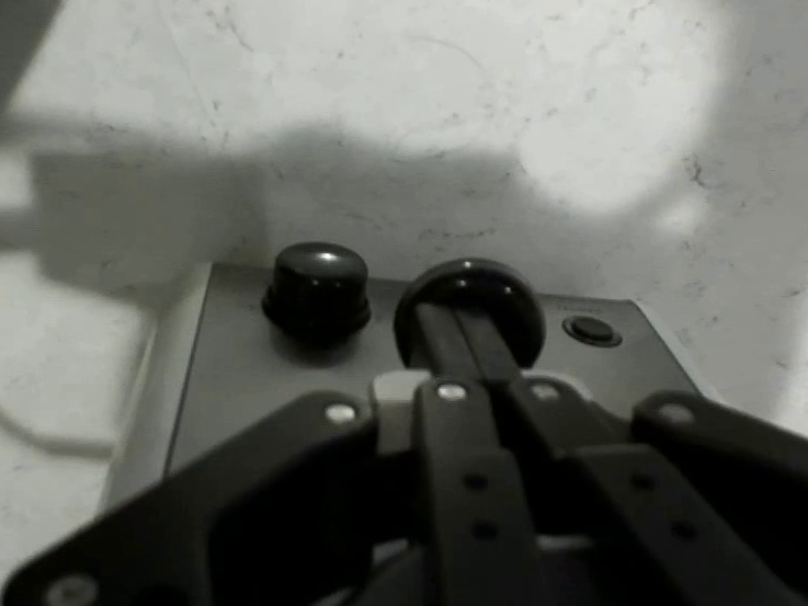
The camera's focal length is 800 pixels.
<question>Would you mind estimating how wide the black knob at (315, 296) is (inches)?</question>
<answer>1.1 inches</answer>
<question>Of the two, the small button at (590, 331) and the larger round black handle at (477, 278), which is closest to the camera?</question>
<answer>The larger round black handle</answer>
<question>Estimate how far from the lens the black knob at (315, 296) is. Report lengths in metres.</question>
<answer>0.206 metres</answer>
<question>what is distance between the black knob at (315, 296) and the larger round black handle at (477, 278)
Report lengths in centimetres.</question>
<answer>4.9 centimetres</answer>
